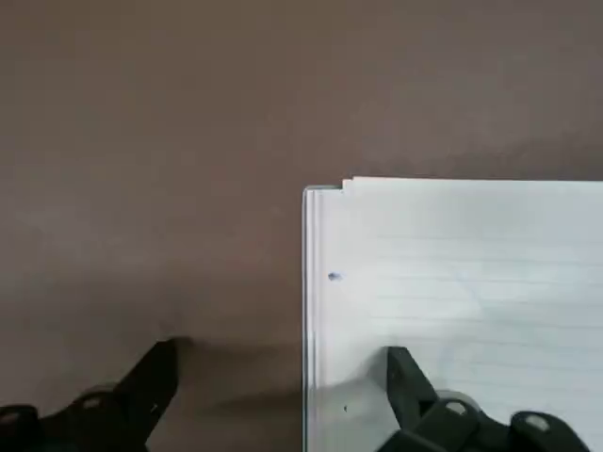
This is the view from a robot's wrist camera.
How far do the fingertips need to slide left or right to match up with the notebook @ column 462, row 301?
Answer: 2.8 in right
